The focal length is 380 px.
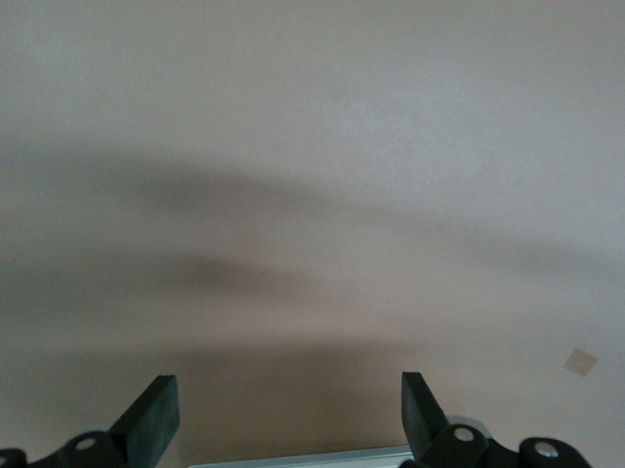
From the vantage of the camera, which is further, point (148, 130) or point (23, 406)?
point (23, 406)

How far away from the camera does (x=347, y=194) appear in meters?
0.321

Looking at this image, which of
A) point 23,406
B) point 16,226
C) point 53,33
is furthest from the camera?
point 23,406

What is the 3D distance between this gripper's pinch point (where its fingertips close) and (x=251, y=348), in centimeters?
19.2

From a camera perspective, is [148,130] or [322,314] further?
[322,314]

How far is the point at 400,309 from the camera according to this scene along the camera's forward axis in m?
0.349

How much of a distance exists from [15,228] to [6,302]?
0.066 meters

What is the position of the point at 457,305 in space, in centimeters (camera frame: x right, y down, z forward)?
(13.3, 6.3, 35.2)

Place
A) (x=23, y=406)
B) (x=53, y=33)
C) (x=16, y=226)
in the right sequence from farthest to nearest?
1. (x=23, y=406)
2. (x=16, y=226)
3. (x=53, y=33)

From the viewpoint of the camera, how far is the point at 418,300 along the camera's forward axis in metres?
0.348

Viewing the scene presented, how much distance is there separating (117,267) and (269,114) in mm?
181

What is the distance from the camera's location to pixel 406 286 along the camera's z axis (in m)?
0.344

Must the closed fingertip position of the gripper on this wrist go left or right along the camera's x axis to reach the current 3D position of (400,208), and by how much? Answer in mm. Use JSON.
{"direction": "right", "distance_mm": 84}

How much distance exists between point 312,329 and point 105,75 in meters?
0.266

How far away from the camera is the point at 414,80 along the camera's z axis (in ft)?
0.999

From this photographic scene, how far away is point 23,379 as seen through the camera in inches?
13.15

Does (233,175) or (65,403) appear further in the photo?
(65,403)

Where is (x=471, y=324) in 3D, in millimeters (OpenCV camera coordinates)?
(148, 82, 358)

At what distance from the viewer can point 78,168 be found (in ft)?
0.978

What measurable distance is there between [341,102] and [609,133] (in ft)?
0.781

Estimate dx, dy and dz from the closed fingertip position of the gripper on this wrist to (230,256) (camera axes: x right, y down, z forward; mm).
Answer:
(-62, -46, 160)

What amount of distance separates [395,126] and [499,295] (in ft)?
0.611

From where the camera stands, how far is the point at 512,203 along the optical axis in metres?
0.334

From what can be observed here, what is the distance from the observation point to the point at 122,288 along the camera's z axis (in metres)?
0.323

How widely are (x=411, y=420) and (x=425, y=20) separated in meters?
0.291

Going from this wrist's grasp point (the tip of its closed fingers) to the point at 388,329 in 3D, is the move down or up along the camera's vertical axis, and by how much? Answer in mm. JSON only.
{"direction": "down", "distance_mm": 23}

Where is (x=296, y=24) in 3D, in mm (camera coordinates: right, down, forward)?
(-15, -164, 288)
